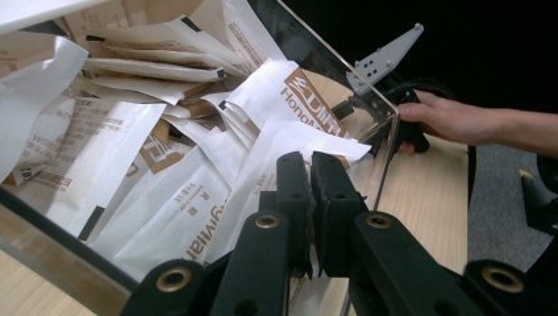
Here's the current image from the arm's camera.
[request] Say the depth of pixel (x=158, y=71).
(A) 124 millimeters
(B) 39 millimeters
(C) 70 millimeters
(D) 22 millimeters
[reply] (A) 124 millimeters
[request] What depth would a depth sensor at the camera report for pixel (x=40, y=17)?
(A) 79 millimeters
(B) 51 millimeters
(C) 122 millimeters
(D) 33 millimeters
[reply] (A) 79 millimeters
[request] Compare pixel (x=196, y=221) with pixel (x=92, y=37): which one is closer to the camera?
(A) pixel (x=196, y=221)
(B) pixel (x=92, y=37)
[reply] (A) pixel (x=196, y=221)
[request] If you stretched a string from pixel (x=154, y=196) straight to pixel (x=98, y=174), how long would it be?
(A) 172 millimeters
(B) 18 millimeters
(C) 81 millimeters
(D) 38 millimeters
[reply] (B) 18 millimeters
